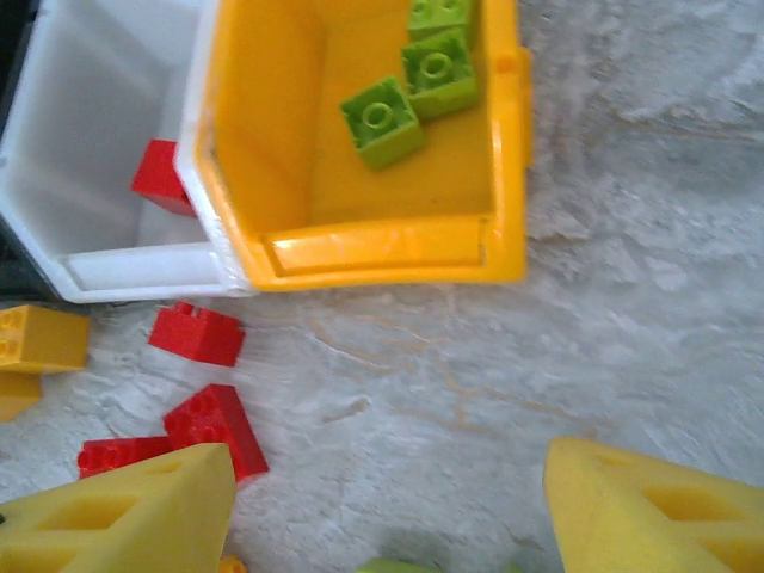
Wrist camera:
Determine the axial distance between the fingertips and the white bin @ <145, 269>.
0.140 m

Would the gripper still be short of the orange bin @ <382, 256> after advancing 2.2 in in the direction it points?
yes

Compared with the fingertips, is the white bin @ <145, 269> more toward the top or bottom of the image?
top

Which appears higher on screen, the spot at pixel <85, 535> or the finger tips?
the finger tips

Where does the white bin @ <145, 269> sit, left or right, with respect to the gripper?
left

